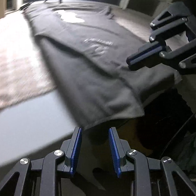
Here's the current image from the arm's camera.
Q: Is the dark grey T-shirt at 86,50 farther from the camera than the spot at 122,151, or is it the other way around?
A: The dark grey T-shirt at 86,50.
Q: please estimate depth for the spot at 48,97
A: Around 16.8 centimeters.
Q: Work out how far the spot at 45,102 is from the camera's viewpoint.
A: Around 16.2 centimeters.
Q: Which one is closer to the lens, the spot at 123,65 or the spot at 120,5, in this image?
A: The spot at 123,65.
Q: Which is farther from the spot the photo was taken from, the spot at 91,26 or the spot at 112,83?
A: The spot at 91,26.
